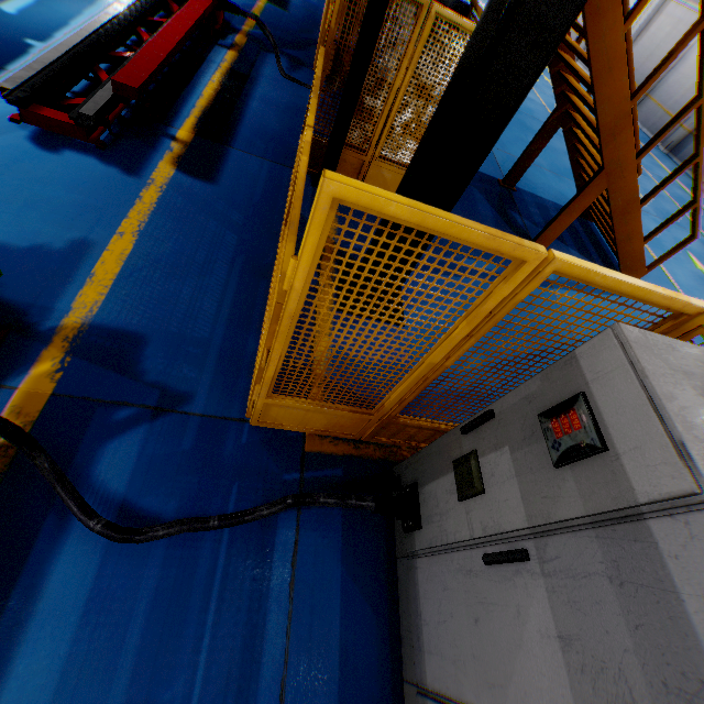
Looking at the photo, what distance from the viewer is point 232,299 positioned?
357cm

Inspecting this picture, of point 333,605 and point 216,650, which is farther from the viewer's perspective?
point 333,605

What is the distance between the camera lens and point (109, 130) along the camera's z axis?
13.9ft

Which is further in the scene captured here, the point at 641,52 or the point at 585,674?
the point at 641,52

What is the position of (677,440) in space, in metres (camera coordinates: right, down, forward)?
(1.09, 0.30, 1.18)

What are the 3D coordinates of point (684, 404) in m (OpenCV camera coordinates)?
(1.22, 0.19, 1.29)

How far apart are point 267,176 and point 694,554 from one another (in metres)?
5.38

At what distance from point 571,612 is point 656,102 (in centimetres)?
2513

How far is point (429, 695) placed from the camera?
2.05 metres

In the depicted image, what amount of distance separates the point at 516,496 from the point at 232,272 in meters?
3.30

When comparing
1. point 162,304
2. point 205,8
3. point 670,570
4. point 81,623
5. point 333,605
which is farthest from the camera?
point 205,8

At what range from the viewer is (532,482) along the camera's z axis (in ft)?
5.44

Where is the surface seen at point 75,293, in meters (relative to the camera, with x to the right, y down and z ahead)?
(-2.39, -0.51, 3.04)

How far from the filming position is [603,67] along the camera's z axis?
4.22m

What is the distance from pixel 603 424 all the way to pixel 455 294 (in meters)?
3.71

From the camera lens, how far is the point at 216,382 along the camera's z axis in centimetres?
304

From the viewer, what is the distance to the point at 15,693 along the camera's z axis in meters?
1.79

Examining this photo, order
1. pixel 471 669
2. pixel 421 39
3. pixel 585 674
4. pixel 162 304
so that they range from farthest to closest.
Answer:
pixel 421 39 > pixel 162 304 > pixel 471 669 > pixel 585 674

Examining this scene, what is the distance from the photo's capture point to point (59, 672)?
6.16ft

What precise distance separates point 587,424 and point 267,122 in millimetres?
6282

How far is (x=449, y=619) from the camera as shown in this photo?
79.3 inches

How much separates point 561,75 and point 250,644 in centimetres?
845

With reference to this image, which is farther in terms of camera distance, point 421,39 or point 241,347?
point 421,39
